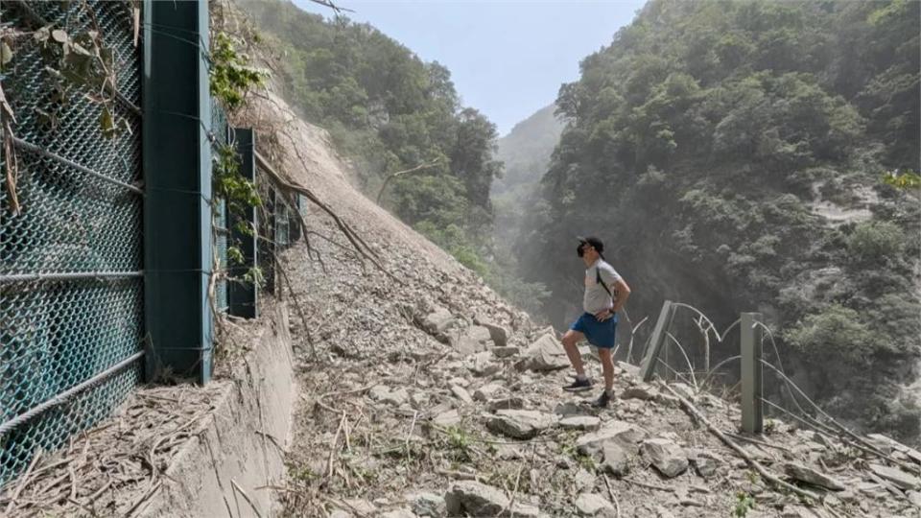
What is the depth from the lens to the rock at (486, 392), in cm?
412.9
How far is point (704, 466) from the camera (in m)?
3.22
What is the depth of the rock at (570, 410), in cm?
393.0
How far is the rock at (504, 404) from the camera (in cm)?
388.5
